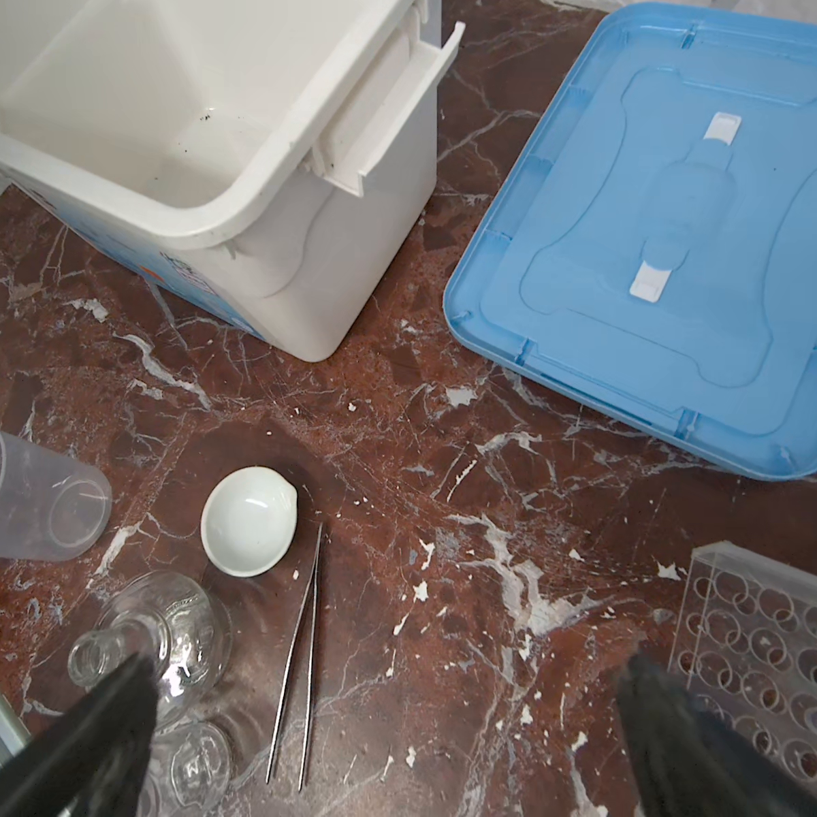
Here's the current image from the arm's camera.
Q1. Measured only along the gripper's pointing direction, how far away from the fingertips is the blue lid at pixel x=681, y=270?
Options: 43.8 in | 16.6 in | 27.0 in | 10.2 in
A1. 10.2 in

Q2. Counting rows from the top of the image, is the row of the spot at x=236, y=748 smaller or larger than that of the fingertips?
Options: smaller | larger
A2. larger

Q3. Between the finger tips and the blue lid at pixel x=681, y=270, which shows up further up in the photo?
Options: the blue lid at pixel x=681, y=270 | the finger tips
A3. the blue lid at pixel x=681, y=270

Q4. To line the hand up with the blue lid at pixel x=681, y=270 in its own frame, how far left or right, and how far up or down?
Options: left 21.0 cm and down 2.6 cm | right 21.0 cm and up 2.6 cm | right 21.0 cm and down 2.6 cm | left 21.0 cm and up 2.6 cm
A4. right 21.0 cm and up 2.6 cm

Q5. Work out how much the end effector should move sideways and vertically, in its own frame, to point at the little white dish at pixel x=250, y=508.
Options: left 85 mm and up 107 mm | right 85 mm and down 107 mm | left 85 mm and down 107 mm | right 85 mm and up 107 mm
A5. left 85 mm and down 107 mm

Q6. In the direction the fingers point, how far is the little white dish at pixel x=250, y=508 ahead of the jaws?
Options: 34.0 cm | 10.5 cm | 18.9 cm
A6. 18.9 cm

